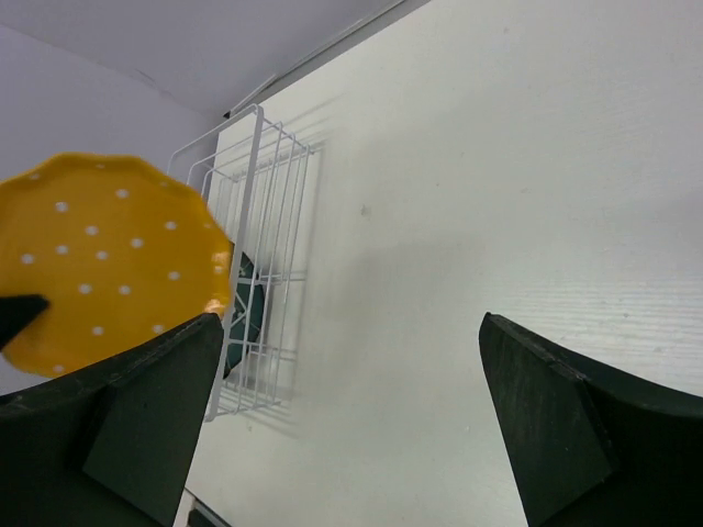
Please compute the straight-line distance between the rack at (x=264, y=254) and the yellow plate at (x=104, y=264).
(a) 34.0 cm
(b) 55.2 cm
a
How long would a straight line from point (x=49, y=419) to point (x=392, y=194) be?
(a) 24.9 cm
(b) 45.5 cm
b
What's the camera's distance to the yellow plate at (x=104, y=264)?
(a) 35.1 cm
(b) 69.3 cm
a
Compared with the rack at (x=264, y=254), is point (x=515, y=20) farther from the camera?
(a) Yes
(b) No
b
If you measured straight from point (x=48, y=222) to point (x=454, y=206) with a ruler, what would you get?
(a) 35.3 cm
(b) 52.2 cm
(c) 77.1 cm
(d) 23.8 cm
a
Given 20 cm, is point (x=48, y=222) nearer the camera than that?
(a) Yes
(b) No
b
